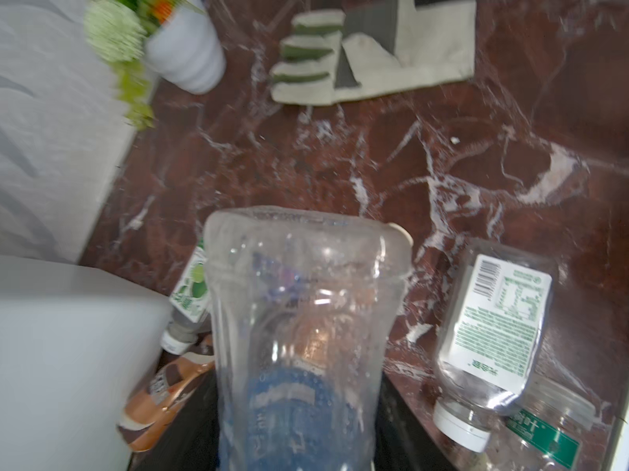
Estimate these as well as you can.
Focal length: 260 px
**Question:** Going by depth from the camera, is point (395, 186) the nearer one relative to point (265, 81)?
A: No
B: Yes
**Answer:** B

**Question:** Along the viewing direction, how far away is point (84, 200)?
A: 0.107m
B: 0.474m
C: 0.996m
D: 0.225m
**Answer:** B

**Question:** If I'm looking through this camera, how far away is point (364, 215)?
A: 0.210m
B: 0.322m
C: 0.492m
D: 0.138m
**Answer:** B

**Question:** between point (75, 103) and point (592, 127) which is further from camera
A: point (592, 127)
B: point (75, 103)
**Answer:** B

**Question:** Please report the distance between the lens and point (36, 221).
A: 0.420m
B: 0.209m
C: 0.841m
**Answer:** A

**Question:** Point (75, 103) is how far from point (395, 186)?
A: 0.538m
B: 0.337m
**Answer:** A

